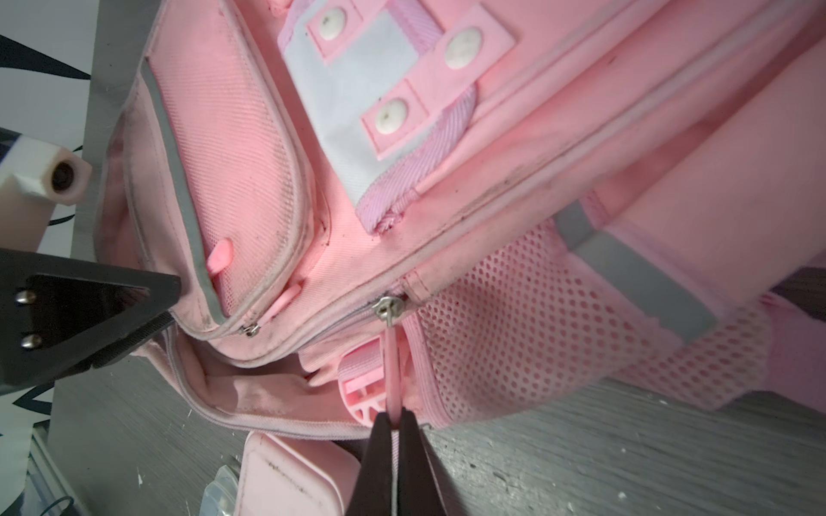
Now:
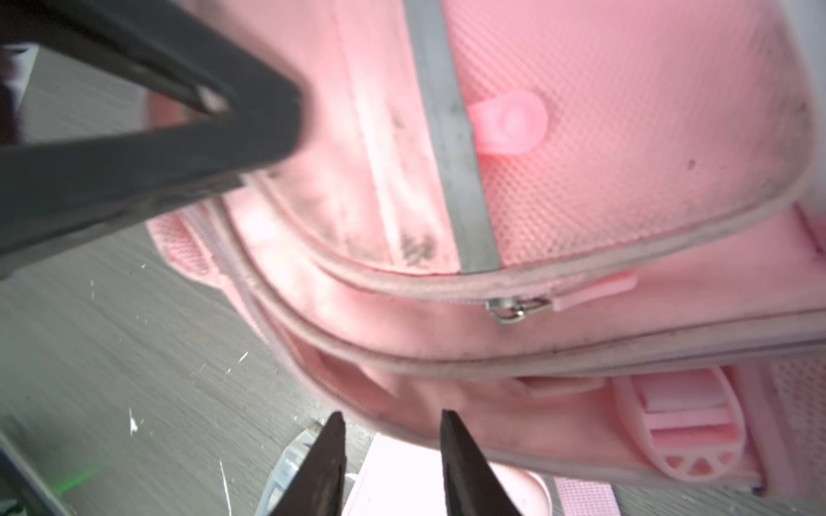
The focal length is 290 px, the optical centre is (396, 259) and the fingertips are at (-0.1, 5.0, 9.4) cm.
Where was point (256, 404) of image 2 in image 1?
[200, 449]
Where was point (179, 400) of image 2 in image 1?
[161, 454]
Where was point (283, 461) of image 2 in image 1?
[205, 495]
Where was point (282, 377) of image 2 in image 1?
[211, 425]
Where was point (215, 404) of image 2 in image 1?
[179, 454]
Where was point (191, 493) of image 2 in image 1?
out of view
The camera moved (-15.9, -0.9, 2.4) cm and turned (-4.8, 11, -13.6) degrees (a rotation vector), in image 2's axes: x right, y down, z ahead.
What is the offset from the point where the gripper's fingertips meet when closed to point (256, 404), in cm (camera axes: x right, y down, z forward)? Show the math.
Same point in image 1: (200, 449)
Lens distortion: small
With the camera's turn undone = (200, 449) rotated by (4.8, -11, 13.6) degrees = (74, 383)
Disparity in x = 74 - 256 = -182 px
Pixels from centre = 74 - 396 = -322 px
Depth = (focal length * move right - pixels from centre * move ahead) / disparity = (290 * (-15.9) - (-322) * 2.4) / (-182) = (-4611 - (-772.8)) / (-182) = -3838.2 / (-182) = 21.1 cm
Right of the camera ~ -10.2 cm
Down from the camera ~ 9.9 cm
Offset = (right, down, depth) - fingertips = (-10.2, 9.9, 21.1) - (-0.1, 5.0, 9.4) = (-10.1, 4.9, 11.7) cm
Would closing now pinch that exact spot? no
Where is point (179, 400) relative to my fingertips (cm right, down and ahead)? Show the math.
Same point in image 1: (161, 454)
Lens distortion: small
With the camera's turn undone = (161, 454) rotated by (4.8, -11, 13.6) degrees = (19, 382)
Disparity in x = 19 - 179 = -160 px
Pixels from centre = 19 - 396 = -377 px
Depth = (focal length * move right - pixels from centre * move ahead) / disparity = (290 * (-15.9) - (-377) * 2.4) / (-160) = (-4611 - (-904.8)) / (-160) = -3706.2 / (-160) = 23.2 cm
Right of the camera ~ -17.4 cm
Down from the camera ~ 10.5 cm
Offset = (right, down, depth) - fingertips = (-17.4, 10.5, 23.2) - (-0.1, 5.0, 9.4) = (-17.3, 5.5, 13.8) cm
Would closing now pinch that exact spot? no
